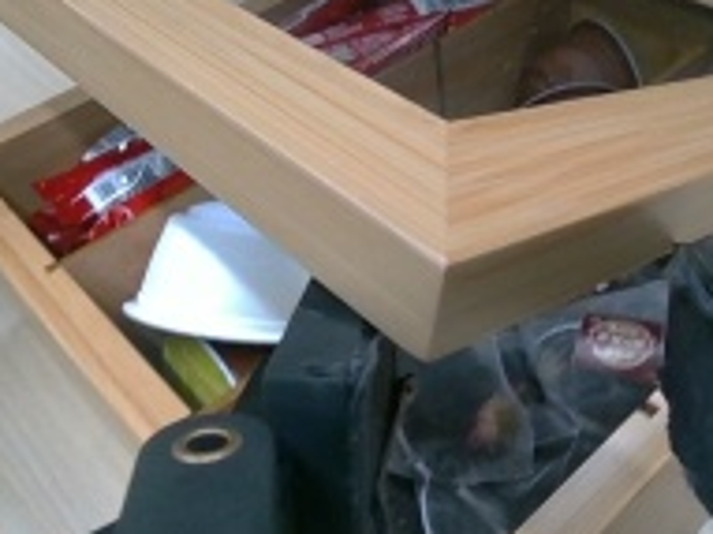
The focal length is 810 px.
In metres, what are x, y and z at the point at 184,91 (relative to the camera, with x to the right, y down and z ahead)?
(-0.019, -0.020, 0.093)

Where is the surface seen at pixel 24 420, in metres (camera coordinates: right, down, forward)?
(-0.109, 0.051, 0.287)

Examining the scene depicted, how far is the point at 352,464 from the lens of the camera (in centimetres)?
7.3

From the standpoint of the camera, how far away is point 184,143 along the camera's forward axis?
9.6 cm

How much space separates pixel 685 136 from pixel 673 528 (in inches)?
5.03

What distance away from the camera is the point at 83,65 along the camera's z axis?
11.6cm

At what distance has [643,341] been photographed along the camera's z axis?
0.627 feet

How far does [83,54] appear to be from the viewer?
11.4 cm

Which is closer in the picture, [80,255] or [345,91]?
[345,91]

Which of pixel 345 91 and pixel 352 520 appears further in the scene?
pixel 345 91

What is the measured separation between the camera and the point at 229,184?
0.091m

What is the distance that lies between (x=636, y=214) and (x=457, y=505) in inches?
4.67

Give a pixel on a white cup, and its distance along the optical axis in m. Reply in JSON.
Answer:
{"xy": [214, 274], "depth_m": 0.214}

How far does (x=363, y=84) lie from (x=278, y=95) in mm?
12

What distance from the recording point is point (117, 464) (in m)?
0.268

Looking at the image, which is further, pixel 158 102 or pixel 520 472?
pixel 520 472

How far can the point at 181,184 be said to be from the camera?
241mm
